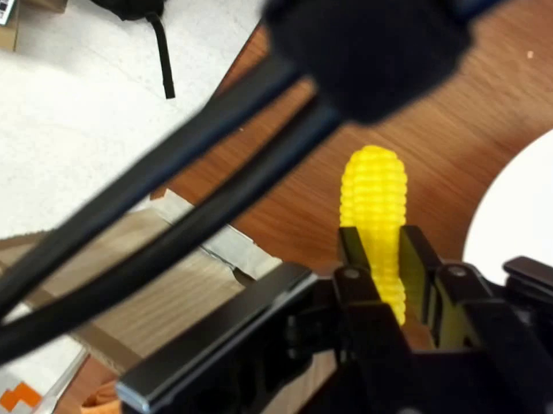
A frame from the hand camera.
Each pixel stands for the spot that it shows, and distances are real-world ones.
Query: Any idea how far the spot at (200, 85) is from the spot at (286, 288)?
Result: Around 1.092 m.
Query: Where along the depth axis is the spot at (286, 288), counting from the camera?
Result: 0.118 m.
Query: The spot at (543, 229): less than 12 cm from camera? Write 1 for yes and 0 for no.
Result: 0
